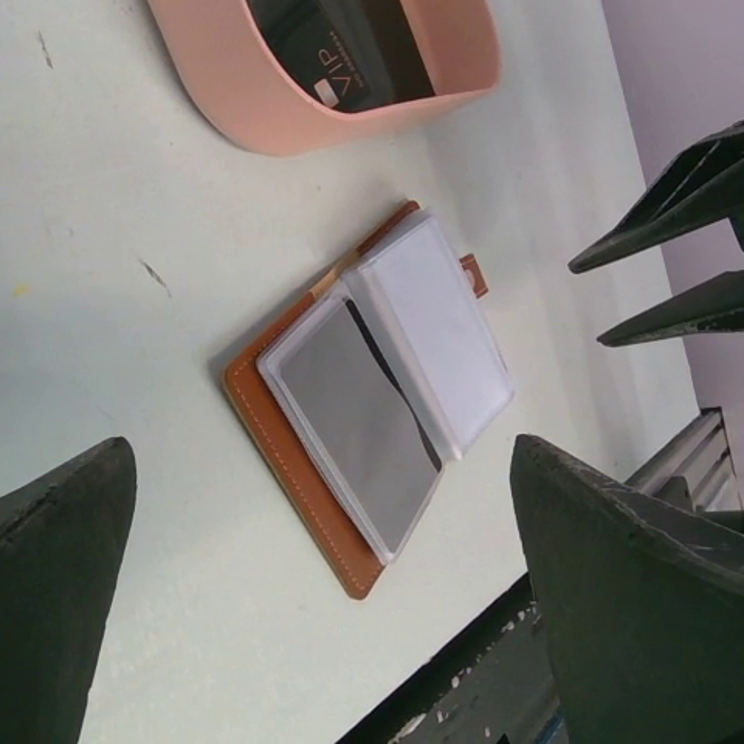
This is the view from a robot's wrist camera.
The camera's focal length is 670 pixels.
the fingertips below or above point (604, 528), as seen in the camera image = above
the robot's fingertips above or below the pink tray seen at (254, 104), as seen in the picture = below
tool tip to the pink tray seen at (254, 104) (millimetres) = 127
